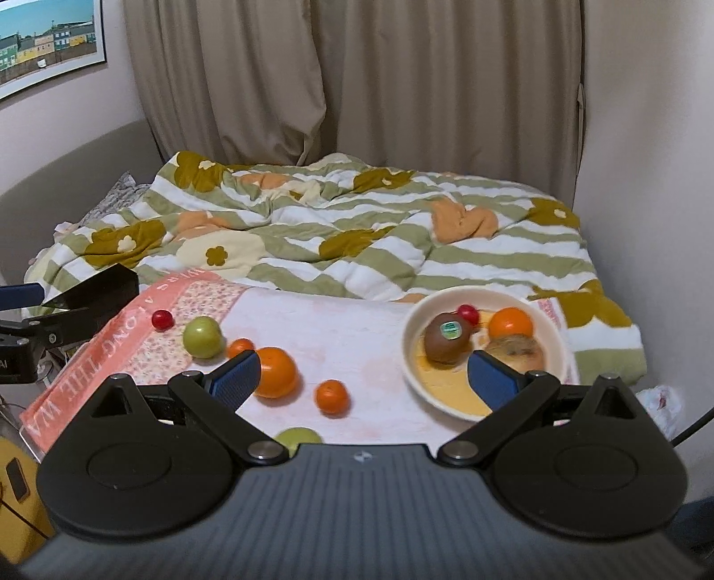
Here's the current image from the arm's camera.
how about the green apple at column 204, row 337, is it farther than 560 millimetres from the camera No.
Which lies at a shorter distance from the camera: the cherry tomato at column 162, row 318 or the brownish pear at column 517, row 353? The brownish pear.
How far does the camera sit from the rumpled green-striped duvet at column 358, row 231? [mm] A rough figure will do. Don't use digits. Nine hundred forty-six millimetres.
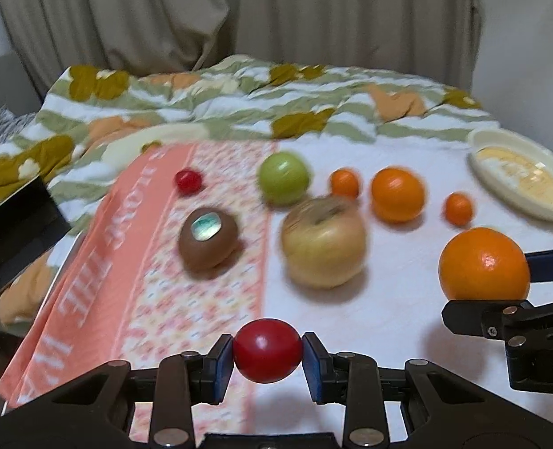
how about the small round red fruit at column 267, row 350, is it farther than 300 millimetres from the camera No.
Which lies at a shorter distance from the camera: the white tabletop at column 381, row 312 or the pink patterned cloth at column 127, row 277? The white tabletop.
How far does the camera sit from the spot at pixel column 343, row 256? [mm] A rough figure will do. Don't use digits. Two hundred thirty-three millimetres.
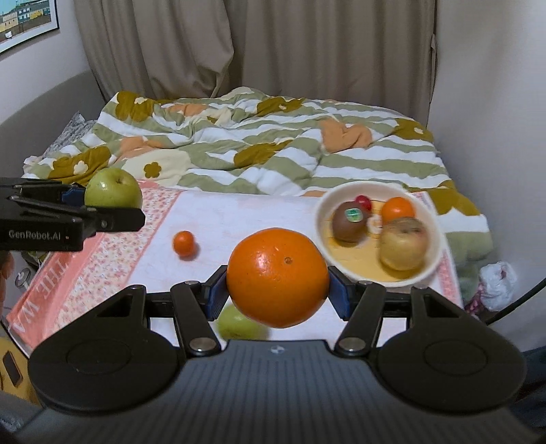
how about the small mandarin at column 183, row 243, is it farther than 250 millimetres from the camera Yes.
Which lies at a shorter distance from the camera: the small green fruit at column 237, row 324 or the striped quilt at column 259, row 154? The small green fruit.
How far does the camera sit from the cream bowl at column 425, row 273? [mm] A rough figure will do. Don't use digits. Two hundred seventy-nine millimetres.
